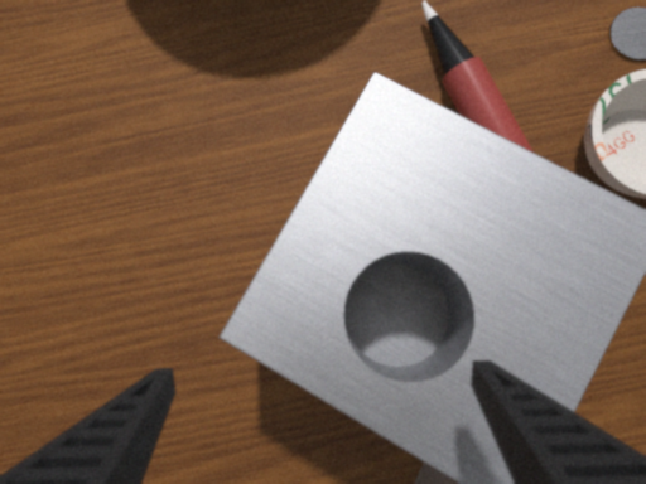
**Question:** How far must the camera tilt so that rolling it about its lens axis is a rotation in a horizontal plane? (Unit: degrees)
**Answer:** 8

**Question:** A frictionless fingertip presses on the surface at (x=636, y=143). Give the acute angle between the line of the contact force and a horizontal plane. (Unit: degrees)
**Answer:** 90

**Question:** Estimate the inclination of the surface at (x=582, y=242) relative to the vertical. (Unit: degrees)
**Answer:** 90

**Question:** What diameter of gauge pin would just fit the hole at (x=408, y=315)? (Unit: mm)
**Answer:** 37

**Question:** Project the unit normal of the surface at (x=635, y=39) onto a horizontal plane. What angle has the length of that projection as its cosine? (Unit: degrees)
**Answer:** 90

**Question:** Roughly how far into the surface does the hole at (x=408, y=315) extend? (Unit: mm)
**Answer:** 40

